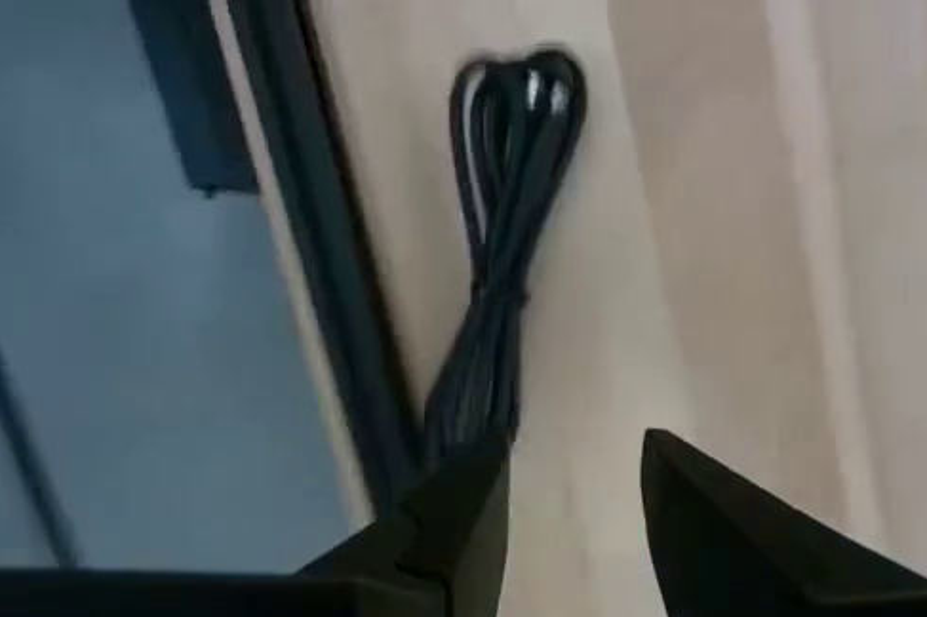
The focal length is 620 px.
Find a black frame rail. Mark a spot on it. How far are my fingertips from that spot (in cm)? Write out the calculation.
Where the fingertips would meet: at (578, 455), depth ≈ 11.0 cm
Black frame rail: at (335, 326), depth ≈ 23.1 cm
Forward = object depth - fingertip depth = 23.1 - 11.0 = 12.1 cm
Right of the fingertips ≈ -7.9 cm
Down from the fingertips ≈ -2.7 cm
Total distance = sqrt(forward^2 + right^2 + down^2) = sqrt(12.1^2 + (-7.9)^2 + (-2.7)^2) = 14.7 cm
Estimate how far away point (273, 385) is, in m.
1.347
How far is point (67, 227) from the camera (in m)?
1.367
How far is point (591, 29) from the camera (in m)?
0.205
